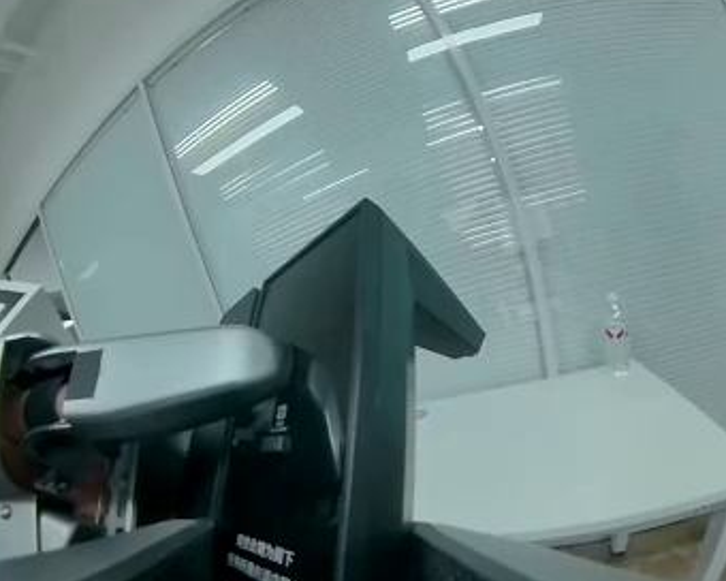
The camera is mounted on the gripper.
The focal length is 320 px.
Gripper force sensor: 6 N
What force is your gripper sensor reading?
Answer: 6 N
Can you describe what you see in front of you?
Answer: A large dark piece of equipment with a silver-grey rounded part beside it fills the middle and left of my view. To the right is a white table with a clear bottle standing near its far edge. Behind everything are glass panels with blinds, reflecting bright strips of light.
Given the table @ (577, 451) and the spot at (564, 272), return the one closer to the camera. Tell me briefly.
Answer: The closer one is the table @ (577, 451).
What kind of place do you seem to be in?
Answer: An indoor room with glass partition walls
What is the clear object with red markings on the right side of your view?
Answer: It is a clear plastic bottle with a red design on it.
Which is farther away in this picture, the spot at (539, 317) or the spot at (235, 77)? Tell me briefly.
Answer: Looks like the spot at (235, 77).
